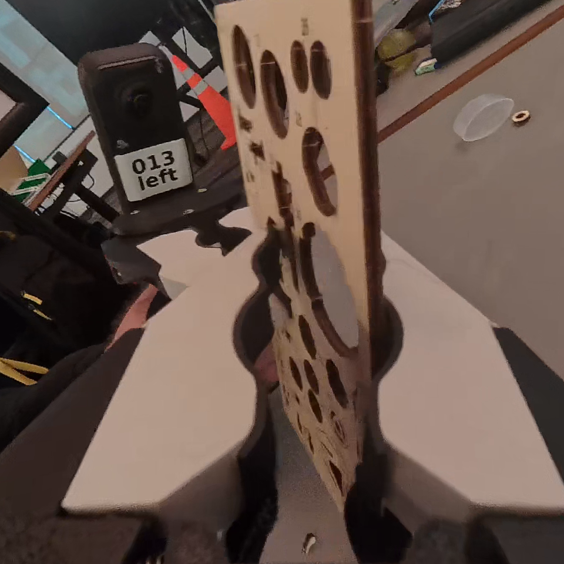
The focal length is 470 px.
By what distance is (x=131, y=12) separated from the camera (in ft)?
11.026

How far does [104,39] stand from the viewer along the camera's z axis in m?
3.509

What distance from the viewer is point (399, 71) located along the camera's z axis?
550 millimetres

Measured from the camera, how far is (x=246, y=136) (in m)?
0.147

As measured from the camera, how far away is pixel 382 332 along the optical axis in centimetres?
10.2

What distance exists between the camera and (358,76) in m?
0.079

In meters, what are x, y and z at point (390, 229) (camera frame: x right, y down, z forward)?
(0.090, -0.042, 0.373)

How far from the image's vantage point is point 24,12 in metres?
3.430

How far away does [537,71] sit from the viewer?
36.5cm

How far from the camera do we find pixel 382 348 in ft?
0.344

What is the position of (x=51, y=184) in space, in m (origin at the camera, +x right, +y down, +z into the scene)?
(-1.212, -0.528, 2.659)

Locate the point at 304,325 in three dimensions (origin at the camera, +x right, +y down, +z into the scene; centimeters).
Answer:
(0.8, 1.3, 14.7)
